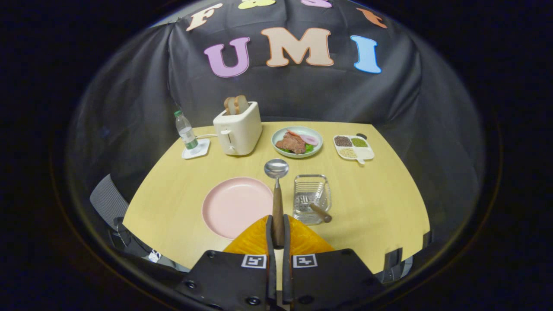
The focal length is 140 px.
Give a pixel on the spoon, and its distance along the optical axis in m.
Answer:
(277, 190), 0.198 m

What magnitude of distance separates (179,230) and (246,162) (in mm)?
363

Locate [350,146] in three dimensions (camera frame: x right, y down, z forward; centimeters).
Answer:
(28.3, -6.8, 51.5)

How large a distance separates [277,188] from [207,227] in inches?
10.79

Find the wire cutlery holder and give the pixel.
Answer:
[311, 196]

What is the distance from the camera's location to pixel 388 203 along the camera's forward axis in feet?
1.042

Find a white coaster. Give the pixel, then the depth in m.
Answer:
(196, 149), 0.557 m

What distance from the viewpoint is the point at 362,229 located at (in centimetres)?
27.4

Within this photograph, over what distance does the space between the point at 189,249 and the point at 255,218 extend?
224 millimetres

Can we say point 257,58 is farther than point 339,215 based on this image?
Yes

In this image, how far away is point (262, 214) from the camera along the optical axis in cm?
33.7

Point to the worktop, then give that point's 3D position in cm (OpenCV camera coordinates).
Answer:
[380, 194], at (31.6, 11.9, 34.8)

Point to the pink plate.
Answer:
[235, 206]

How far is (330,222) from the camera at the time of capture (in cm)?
30.9

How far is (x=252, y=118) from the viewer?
1.680ft

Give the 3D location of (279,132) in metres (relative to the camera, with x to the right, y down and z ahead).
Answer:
(0.001, -0.144, 0.603)

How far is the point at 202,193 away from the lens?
39.9 cm

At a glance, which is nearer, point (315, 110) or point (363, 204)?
point (363, 204)

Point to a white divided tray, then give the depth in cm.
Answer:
(353, 147), 51.1 cm

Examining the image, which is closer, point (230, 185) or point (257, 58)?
point (230, 185)

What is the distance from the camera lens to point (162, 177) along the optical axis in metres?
0.452

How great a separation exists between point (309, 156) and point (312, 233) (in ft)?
1.405

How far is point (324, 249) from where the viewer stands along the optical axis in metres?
0.077
